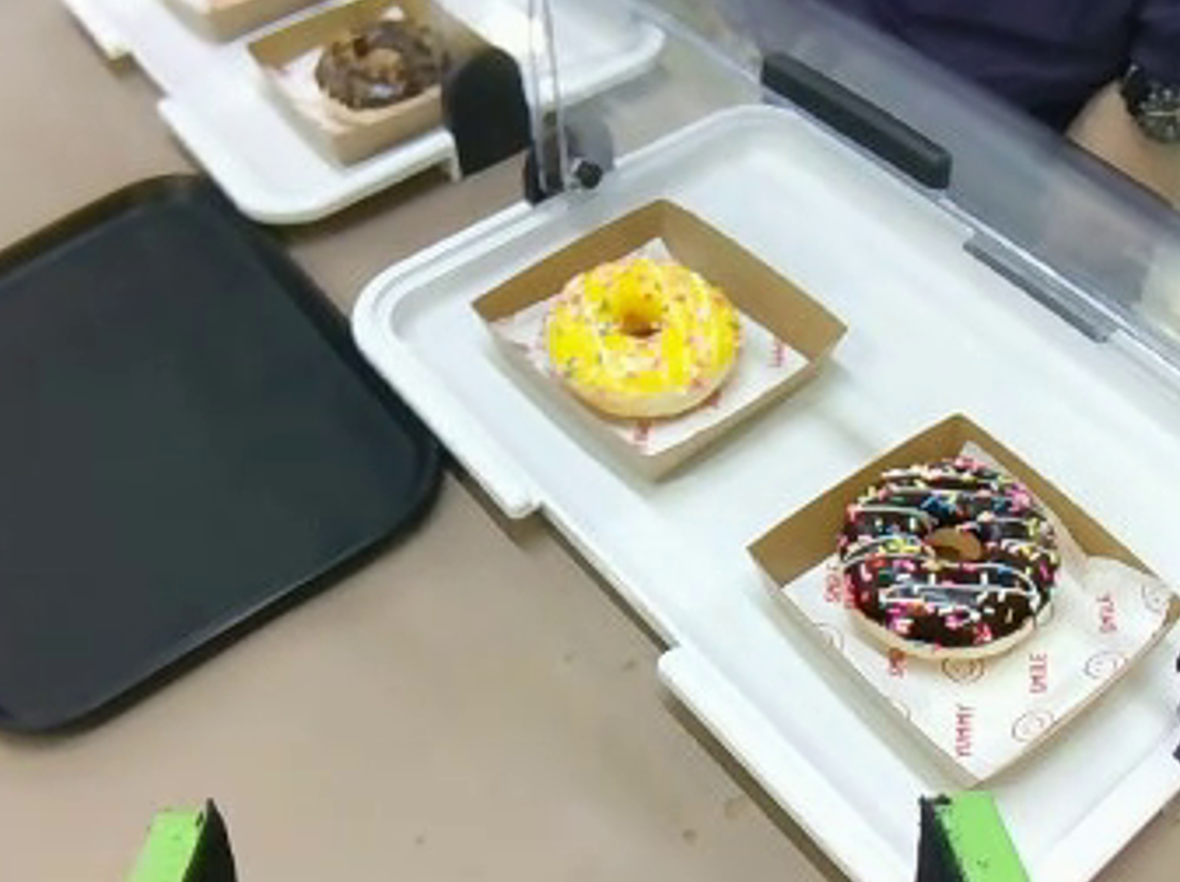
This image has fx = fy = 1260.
Could you tell me how far apart the black tray at 138,442 and the donut at 947,547 really are? (Unit: centimeters)
About 40.4 cm apart.

Would you say the donut at 947,547 is wider than 22 cm? True or false?
false

Identify the one closer to the camera: the donut at 947,547 or the black tray at 138,442.
The donut is nearer.

